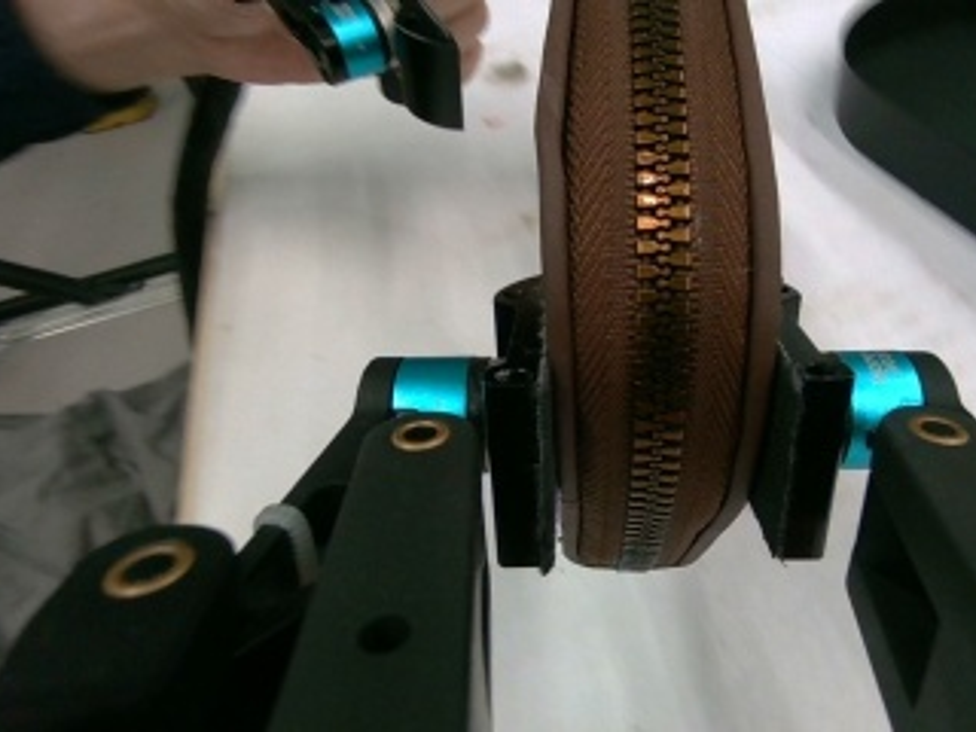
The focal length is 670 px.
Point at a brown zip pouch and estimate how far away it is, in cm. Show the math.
Pixel: (657, 190)
Edge pixels: (543, 287), (778, 278)
Size in the image = √((778 - 543)² + (287 - 278)²) = 235 px
True size ≈ 2.9 cm
Depth = focal length · true size / size in the image = 670 · 2.9 / 235 = 8.3 cm
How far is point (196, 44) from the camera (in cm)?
26.3
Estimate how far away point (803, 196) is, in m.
0.265
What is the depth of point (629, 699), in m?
0.154
